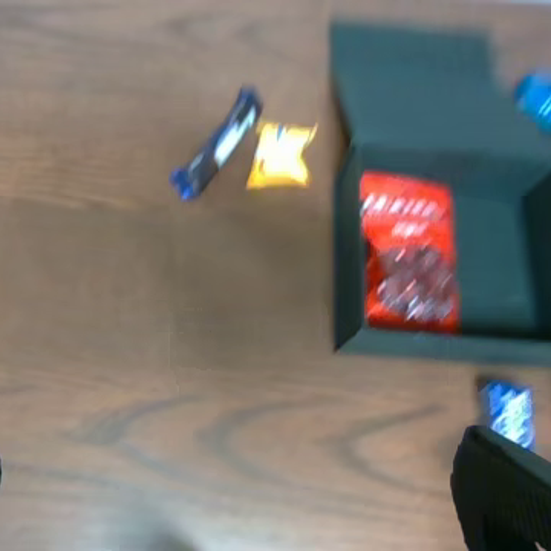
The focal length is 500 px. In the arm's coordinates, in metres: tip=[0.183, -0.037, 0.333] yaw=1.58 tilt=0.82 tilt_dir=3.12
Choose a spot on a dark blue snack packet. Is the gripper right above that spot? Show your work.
Dark blue snack packet: at (192, 176)
Spot straight below the gripper: (202, 462)
Offset right in the picture ≈ -0.017 m
Offset up in the picture ≈ 0.263 m
Picture right, in the arm's axes = (cos(yaw), sin(yaw)) = (cos(1.58), sin(1.58)) = (-0.009, 1.000)
Picture up, in the arm's axes = (-sin(yaw), cos(yaw)) = (-1.000, -0.009)
Move = offset right × picture right + offset up × picture up = -0.017 × (-0.009, 1.000) + 0.263 × (-1.000, -0.009) = (-0.263, -0.019) m
Goal = tip + move = (0.183, -0.037) + (-0.263, -0.019) = (-0.080, -0.056) m
Length of the move = √((-0.263)² + (-0.019)²) = 0.264 m
Lined up (within 0.02 m)? 0.264 ≥ 0.02, so no
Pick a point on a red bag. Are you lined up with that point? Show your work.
Red bag: at (406, 204)
Spot straight below the gripper: (202, 462)
Offset right in the picture ≈ 0.188 m
Offset up in the picture ≈ 0.232 m
Picture right, in the arm's axes = (cos(yaw), sin(yaw)) = (cos(1.58), sin(1.58)) = (-0.009, 1.000)
Picture up, in the arm's axes = (-sin(yaw), cos(yaw)) = (-1.000, -0.009)
Move = offset right × picture right + offset up × picture up = 0.188 × (-0.009, 1.000) + 0.232 × (-1.000, -0.009) = (-0.234, 0.186) m
Goal = tip + move = (0.183, -0.037) + (-0.234, 0.186) = (-0.051, 0.149) m
Length of the move = √((-0.234)² + 0.186²) = 0.299 m
Lined up (within 0.02 m)? 0.299 ≥ 0.02, so no
